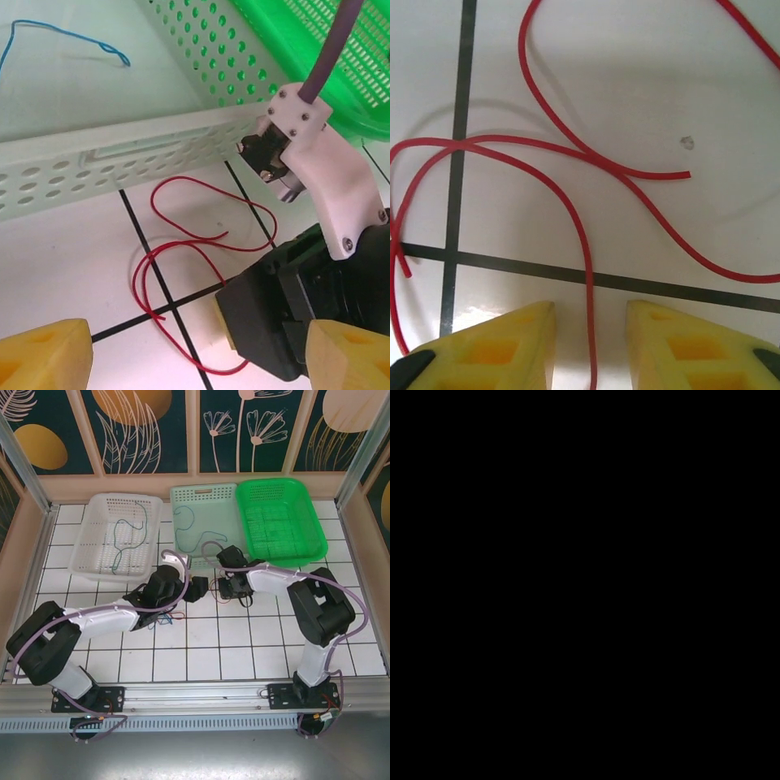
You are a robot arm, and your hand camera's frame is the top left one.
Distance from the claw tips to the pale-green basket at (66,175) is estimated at 5.2 inches.
